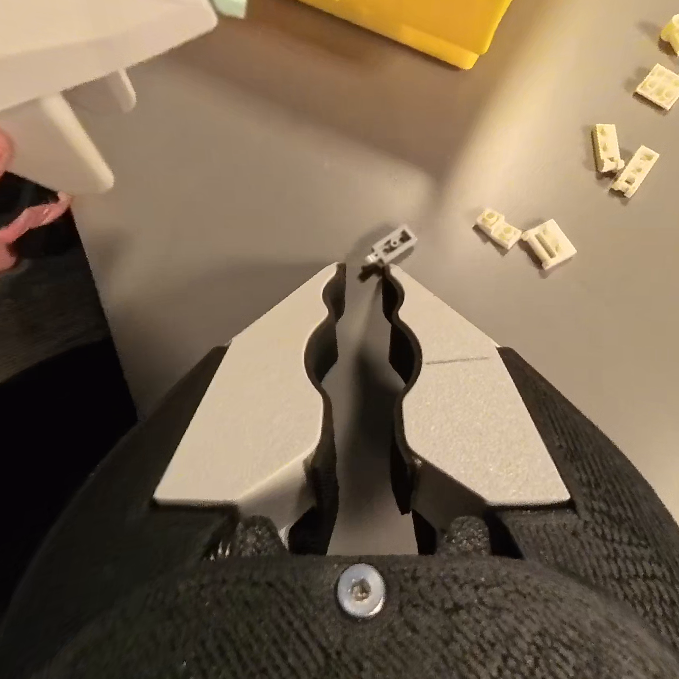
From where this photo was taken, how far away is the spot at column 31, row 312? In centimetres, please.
87.9 cm
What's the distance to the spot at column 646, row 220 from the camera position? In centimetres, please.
15.1 cm
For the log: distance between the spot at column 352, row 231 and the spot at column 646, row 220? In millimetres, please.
117 mm
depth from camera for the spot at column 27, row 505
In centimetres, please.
22.2 cm
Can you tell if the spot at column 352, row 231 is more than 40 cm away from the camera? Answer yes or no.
no
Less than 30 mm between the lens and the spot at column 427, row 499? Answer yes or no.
no
